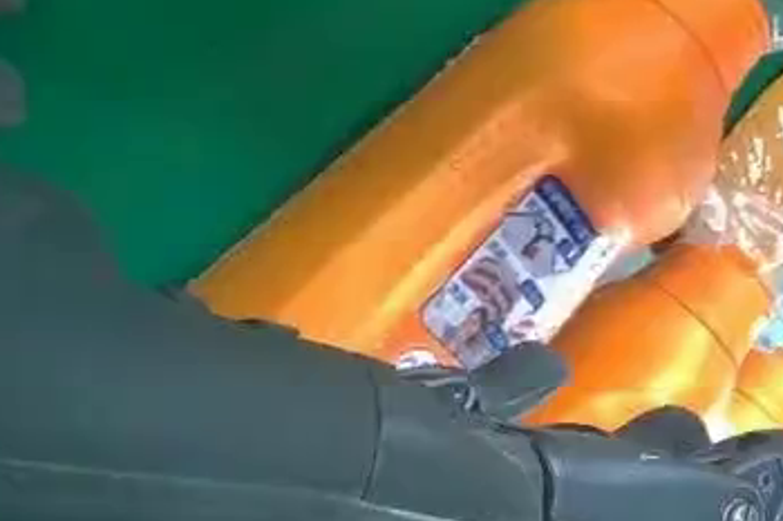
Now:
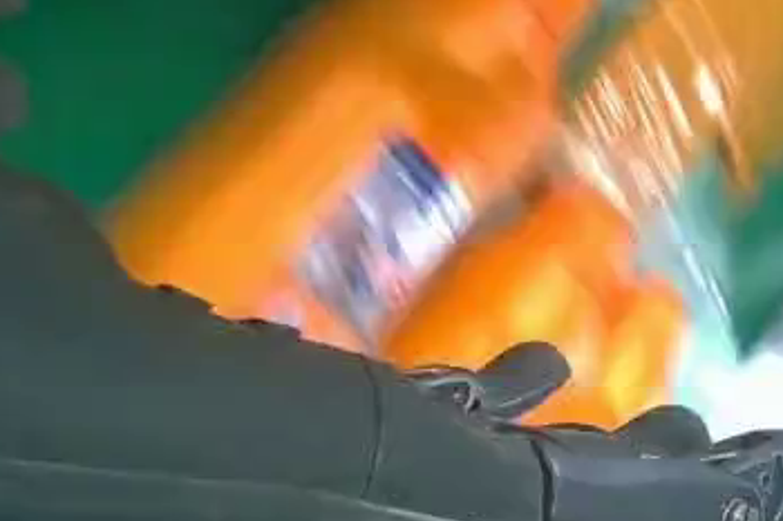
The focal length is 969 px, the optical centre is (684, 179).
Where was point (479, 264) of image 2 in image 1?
[611, 317]
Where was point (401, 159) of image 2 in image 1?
[544, 198]
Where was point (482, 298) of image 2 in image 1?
[615, 352]
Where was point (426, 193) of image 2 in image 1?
[567, 236]
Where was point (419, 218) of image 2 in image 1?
[563, 266]
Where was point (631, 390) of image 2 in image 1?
hidden
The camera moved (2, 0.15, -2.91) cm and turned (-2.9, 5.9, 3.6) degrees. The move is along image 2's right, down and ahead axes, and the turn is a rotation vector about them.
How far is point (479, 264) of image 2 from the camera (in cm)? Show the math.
In image 1: (611, 317)
Lens distortion: small
Without the rotation = (611, 317) rotated by (2.9, -5.9, -3.6) degrees = (518, 276)
Parallax in x = 518 - 479 = 39 px
Pixels from centre = 518 - 684 = -166 px
Depth = (focal length * move right - pixels from centre * move ahead) / parallax = (969 * 2 - (-166) * (-2.91)) / 39 = (1938 - 483.06) / 39 = 1454.94 / 39 = 37.3 cm
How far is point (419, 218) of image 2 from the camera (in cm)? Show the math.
In image 1: (563, 266)
Lens distortion: small
Without the rotation = (563, 266) rotated by (2.9, -5.9, -3.6) degrees = (465, 229)
Parallax in x = 465 - 419 = 46 px
Pixels from centre = 465 - 684 = -219 px
Depth = (focal length * move right - pixels from centre * move ahead) / parallax = (969 * 2 - (-219) * (-2.91)) / 46 = (1938 - 637.29) / 46 = 1300.71 / 46 = 28.3 cm
